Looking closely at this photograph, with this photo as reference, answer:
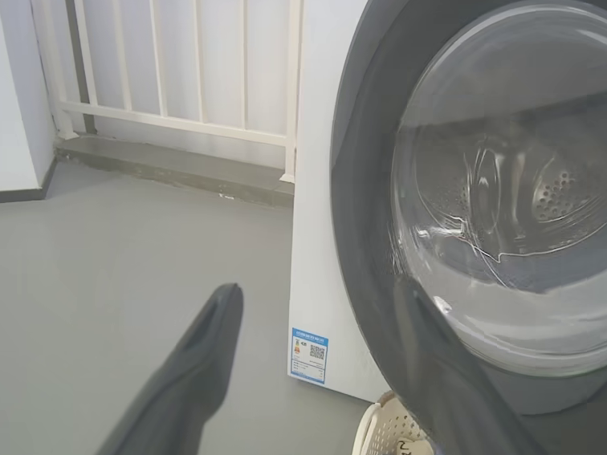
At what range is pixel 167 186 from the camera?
1666 mm

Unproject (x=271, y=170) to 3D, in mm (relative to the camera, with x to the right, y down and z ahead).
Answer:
(-130, -238, 1708)

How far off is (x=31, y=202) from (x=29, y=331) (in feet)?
2.650

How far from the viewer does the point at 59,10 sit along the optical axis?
1627 mm

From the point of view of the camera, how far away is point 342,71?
1.591 ft

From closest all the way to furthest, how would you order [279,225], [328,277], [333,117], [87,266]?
[333,117]
[328,277]
[87,266]
[279,225]

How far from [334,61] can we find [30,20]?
1.577m

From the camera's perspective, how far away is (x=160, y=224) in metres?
1.344

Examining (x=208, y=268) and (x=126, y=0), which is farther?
(x=126, y=0)

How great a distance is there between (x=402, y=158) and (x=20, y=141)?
1435mm

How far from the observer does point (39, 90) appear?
1.588 meters

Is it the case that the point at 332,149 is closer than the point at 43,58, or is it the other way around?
the point at 332,149

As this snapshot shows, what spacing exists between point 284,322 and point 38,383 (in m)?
0.475

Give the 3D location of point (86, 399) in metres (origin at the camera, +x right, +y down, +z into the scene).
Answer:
(-0.375, 0.298, 0.683)

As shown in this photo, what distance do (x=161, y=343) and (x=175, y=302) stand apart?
146 millimetres

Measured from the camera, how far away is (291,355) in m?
0.695

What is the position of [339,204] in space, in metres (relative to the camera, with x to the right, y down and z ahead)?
(0.049, -0.030, 0.525)

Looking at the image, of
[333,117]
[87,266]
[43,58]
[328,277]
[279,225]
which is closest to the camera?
[333,117]

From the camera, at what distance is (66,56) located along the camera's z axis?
1726 mm

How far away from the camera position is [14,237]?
1.213 meters

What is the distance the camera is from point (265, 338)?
33.47 inches

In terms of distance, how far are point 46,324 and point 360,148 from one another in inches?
30.95
